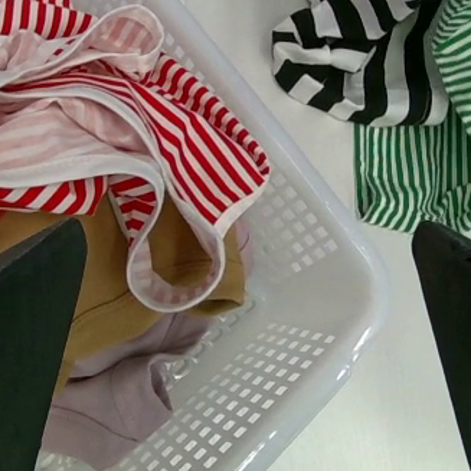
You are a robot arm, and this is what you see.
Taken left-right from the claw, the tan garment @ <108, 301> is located 75 mm to the left.
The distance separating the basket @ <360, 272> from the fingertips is 204 mm.
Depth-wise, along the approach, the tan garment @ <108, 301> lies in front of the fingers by 47 mm.
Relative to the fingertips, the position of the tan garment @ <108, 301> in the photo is lower.
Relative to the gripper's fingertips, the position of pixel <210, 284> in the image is lower.
